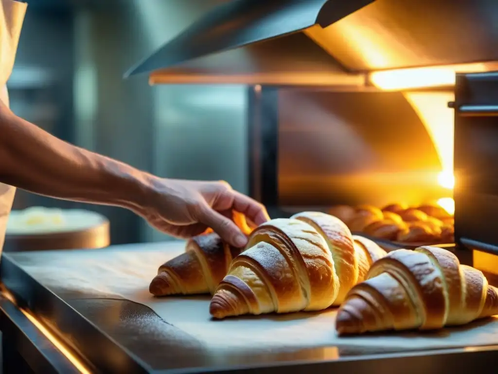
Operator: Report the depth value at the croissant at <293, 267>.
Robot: 1023 millimetres
